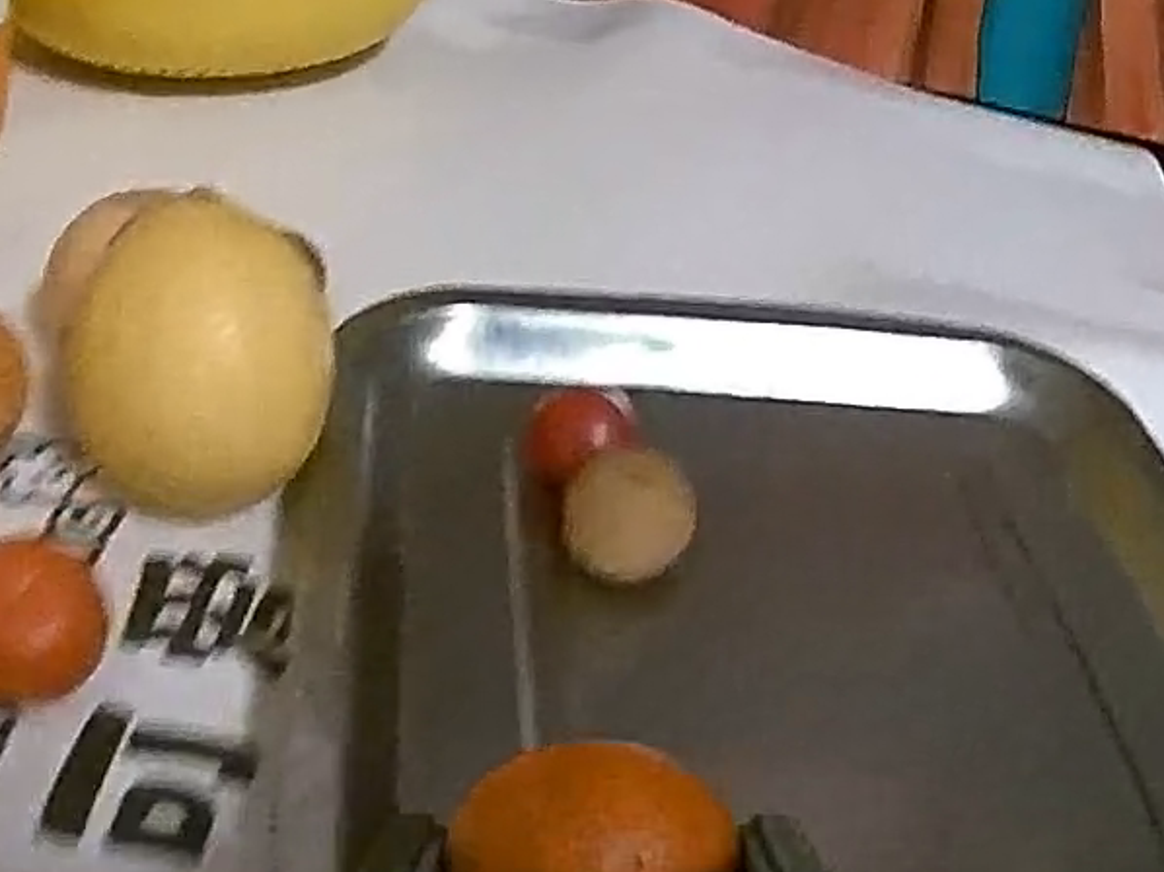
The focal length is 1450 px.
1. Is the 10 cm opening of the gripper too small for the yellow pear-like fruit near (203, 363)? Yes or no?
No.
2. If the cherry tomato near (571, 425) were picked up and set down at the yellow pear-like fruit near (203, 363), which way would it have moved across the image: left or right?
left
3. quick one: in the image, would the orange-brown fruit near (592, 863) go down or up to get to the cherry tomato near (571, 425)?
up
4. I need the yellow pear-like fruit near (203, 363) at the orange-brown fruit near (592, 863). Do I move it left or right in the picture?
right
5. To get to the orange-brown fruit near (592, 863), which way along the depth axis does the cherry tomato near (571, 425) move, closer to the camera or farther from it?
closer
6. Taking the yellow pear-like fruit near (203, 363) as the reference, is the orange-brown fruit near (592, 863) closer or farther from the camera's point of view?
closer
